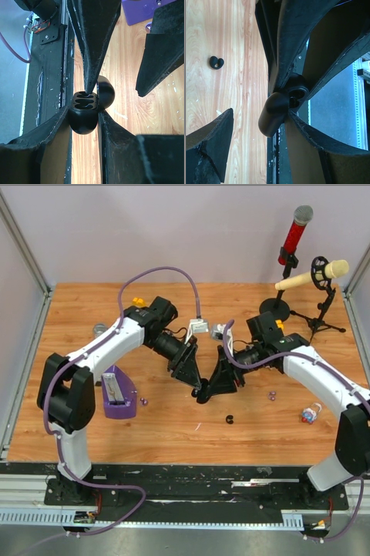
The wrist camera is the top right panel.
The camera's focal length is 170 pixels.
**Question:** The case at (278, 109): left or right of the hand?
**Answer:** right

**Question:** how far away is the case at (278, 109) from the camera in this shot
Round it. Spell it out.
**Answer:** thirteen centimetres

